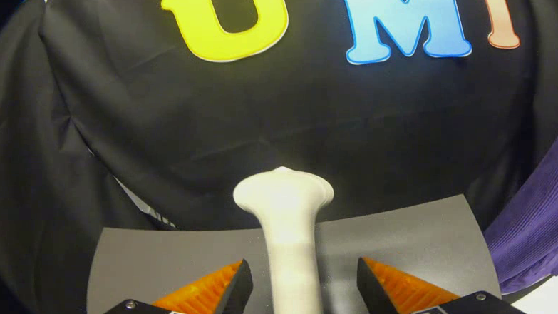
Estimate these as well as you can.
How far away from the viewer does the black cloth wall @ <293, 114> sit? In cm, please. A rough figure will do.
The depth is 61 centimetres.
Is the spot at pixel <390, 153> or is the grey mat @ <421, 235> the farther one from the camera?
The farther one is the spot at pixel <390, 153>.
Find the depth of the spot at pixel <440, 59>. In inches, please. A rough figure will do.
Somewhere near 18 inches.
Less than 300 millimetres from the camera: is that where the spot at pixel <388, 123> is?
No.
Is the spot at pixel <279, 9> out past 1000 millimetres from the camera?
No.
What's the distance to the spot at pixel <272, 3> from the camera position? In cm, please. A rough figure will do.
The camera is 44 centimetres from the spot at pixel <272, 3>.
